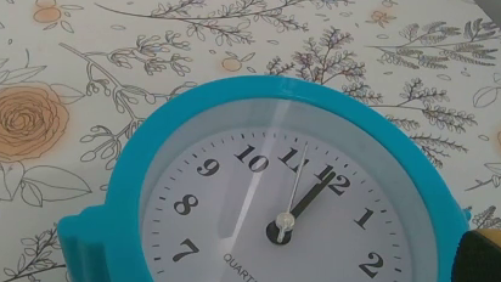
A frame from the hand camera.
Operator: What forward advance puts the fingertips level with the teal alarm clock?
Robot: 41 mm
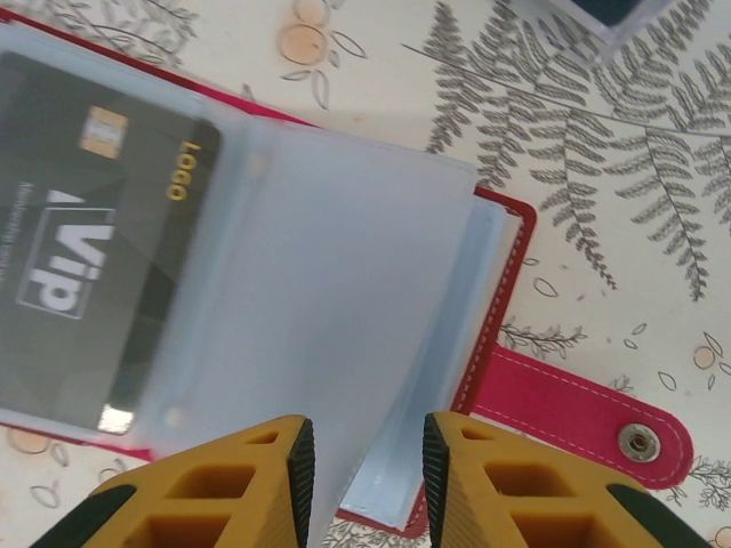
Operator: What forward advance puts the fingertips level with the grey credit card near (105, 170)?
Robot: 43 mm
